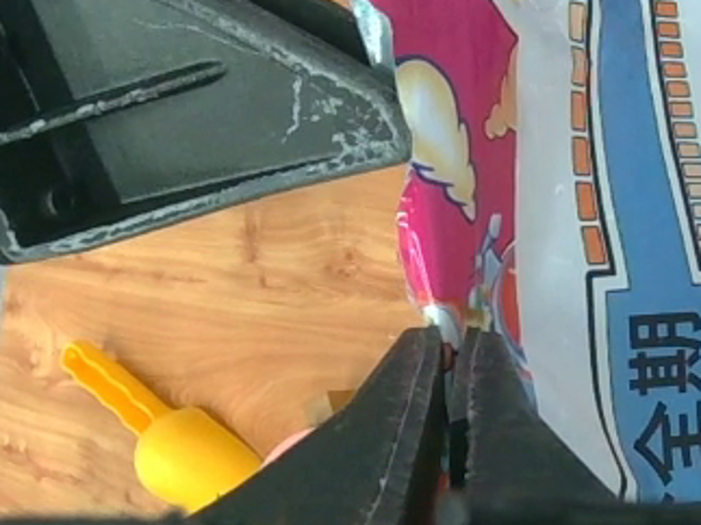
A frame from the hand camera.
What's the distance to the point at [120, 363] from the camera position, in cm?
71.8 cm
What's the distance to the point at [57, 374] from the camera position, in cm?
78.8 cm
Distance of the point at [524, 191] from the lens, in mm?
161 mm
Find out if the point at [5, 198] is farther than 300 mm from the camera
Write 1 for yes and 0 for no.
0
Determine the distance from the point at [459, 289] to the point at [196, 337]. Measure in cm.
54.1 cm
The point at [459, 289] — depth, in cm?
14.1 cm
